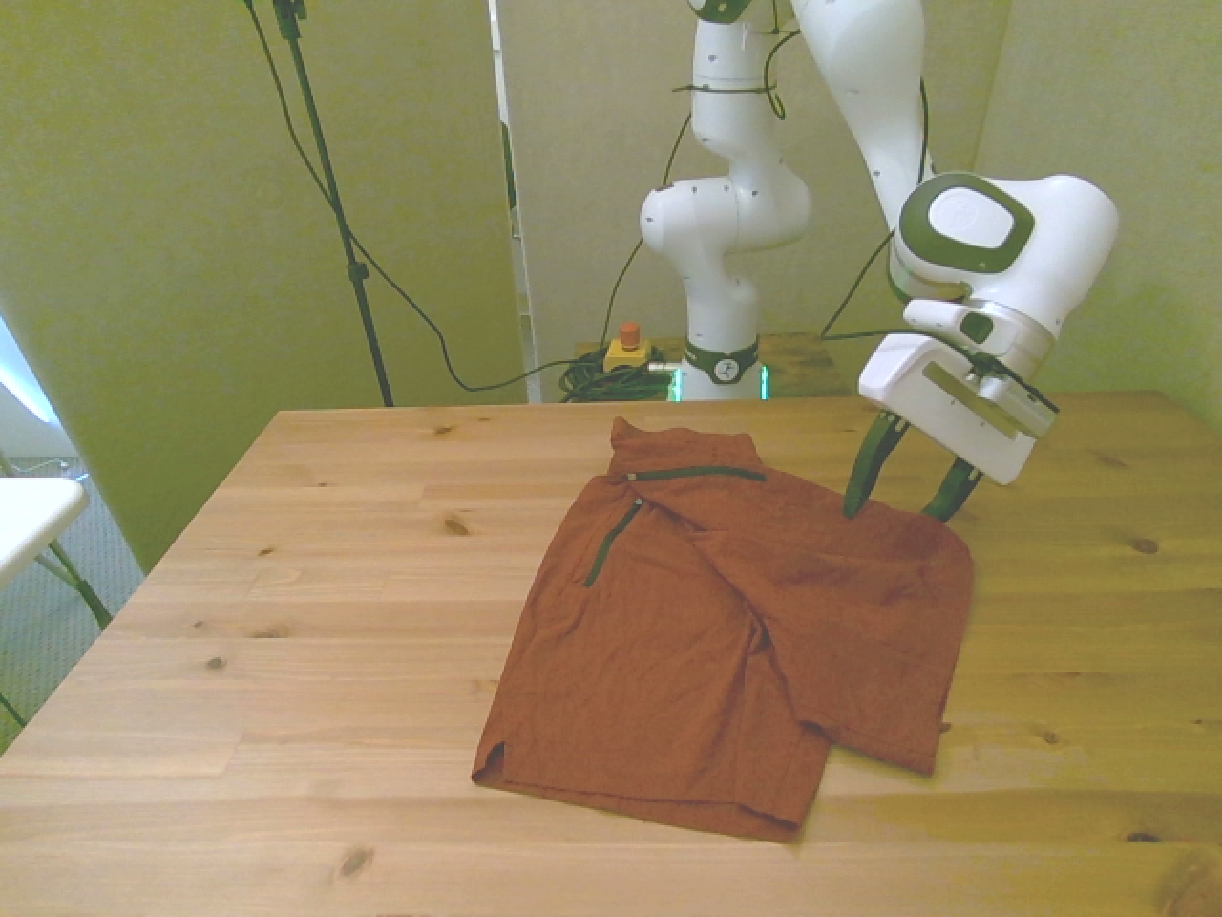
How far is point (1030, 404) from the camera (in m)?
0.69
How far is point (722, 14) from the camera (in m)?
0.82
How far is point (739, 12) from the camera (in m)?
0.82
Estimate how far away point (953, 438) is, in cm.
67.4
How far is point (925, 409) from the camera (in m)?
0.66
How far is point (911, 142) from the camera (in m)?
0.77
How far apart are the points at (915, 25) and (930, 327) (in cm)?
29.6
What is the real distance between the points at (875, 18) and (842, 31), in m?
0.03
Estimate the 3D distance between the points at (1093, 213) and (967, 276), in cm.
10.5
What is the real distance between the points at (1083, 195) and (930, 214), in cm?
12.2
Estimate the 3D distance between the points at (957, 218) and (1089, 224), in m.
0.10
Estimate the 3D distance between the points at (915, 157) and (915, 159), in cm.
0.2
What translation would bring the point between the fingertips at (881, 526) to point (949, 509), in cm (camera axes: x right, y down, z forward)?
6.7, -1.6, 0.5
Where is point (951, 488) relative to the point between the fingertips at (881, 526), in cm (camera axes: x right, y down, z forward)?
6.7, -3.6, 0.1
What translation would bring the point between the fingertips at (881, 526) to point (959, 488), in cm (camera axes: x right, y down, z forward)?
7.4, -3.6, 0.1
